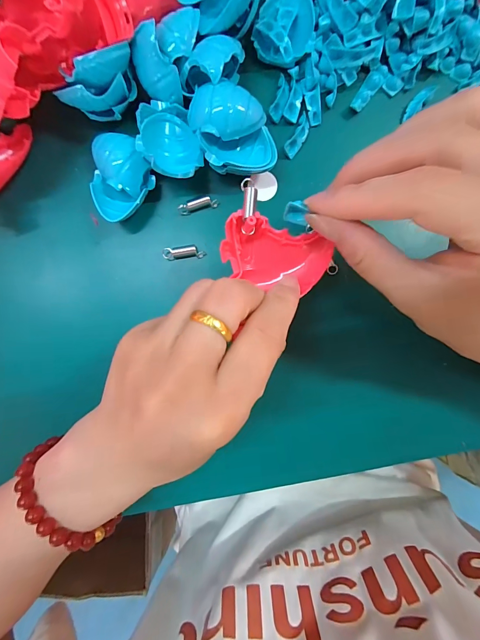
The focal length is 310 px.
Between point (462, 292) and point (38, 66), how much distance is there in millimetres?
253

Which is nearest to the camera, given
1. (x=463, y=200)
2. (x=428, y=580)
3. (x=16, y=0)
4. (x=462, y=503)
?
(x=463, y=200)

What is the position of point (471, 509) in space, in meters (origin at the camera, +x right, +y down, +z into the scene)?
(0.684, 0.560, 0.902)

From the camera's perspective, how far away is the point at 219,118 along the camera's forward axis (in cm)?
17.9

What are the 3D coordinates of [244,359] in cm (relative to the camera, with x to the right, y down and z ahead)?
(0.2, 1.5, 12.0)

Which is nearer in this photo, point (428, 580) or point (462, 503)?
point (428, 580)

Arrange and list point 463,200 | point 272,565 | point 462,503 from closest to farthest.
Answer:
point 463,200 → point 272,565 → point 462,503

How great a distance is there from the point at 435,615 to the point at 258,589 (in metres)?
0.103

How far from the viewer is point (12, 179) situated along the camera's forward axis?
0.202m

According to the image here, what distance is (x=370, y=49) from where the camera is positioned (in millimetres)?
191

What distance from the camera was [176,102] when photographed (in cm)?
19.1

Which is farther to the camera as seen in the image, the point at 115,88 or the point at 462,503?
the point at 462,503

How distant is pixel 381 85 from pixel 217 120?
0.121 m

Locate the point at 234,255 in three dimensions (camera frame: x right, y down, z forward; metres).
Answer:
(-0.003, -0.035, 0.167)

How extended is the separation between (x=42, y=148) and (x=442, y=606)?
36.7 cm

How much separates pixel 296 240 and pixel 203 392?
9.6cm

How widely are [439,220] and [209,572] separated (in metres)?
0.277

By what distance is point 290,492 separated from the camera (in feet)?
1.010

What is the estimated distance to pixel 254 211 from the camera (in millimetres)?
156

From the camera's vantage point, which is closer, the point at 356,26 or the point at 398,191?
the point at 398,191

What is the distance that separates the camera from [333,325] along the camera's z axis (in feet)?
0.667

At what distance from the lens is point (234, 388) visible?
0.116 metres

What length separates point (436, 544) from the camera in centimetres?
21.0
